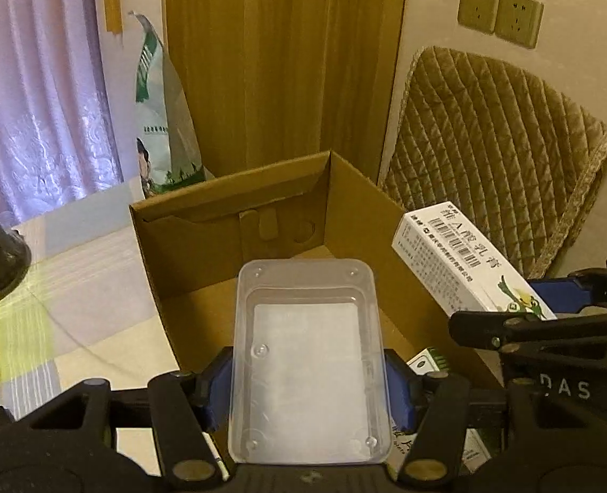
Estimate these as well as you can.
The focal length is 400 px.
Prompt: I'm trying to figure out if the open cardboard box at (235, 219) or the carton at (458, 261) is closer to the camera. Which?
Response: The carton.

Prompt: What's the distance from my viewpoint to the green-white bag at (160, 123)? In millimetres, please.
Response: Approximately 396 mm.

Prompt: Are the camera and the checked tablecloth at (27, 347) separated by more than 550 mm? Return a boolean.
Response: False

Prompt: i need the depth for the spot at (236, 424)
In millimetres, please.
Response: Approximately 125 mm.

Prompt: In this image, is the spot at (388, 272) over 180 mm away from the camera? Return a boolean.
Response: True

